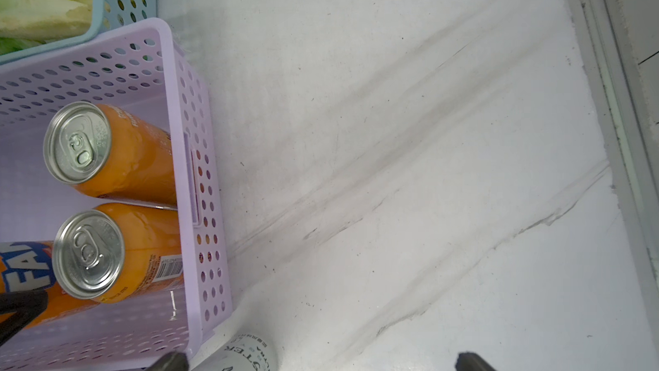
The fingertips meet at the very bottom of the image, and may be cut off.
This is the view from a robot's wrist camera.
### The orange can located at (107, 152) relative to the end effector axis, up/down, as seen from the wrist camera?
Target offset 36 millimeters up.

### how far ahead along the gripper direction is the orange can located at (107, 152)
Estimated 120 millimeters.

